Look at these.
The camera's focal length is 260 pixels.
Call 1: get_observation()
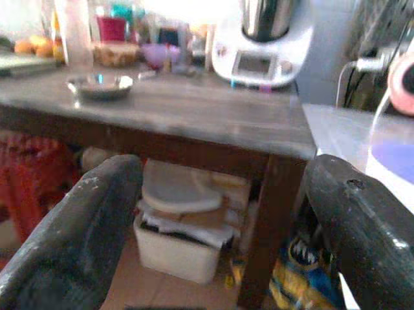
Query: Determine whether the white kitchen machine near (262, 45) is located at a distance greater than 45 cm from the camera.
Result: yes
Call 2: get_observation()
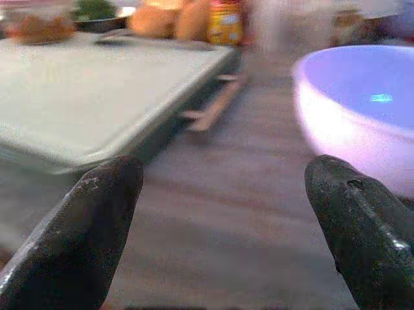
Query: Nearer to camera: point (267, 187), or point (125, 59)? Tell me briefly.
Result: point (267, 187)
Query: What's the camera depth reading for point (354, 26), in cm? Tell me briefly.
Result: I'd say 35.8 cm.
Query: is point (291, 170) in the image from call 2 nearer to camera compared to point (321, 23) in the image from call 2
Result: yes
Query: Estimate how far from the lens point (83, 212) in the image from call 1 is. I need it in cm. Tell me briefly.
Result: Somewhere near 6.2 cm.
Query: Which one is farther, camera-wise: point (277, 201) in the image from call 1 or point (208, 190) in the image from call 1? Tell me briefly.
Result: My answer is point (208, 190) in the image from call 1.
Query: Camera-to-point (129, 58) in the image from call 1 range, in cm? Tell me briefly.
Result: Depth: 87.2 cm.
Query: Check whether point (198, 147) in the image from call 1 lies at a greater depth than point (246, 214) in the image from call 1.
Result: no
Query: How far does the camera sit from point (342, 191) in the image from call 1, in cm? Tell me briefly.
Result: Looks like 7.4 cm.
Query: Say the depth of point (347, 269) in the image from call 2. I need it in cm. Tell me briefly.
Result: It's roughly 7.2 cm from the lens.
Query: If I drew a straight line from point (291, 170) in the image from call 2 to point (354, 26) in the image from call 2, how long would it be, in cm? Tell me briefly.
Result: Just about 29.2 cm.
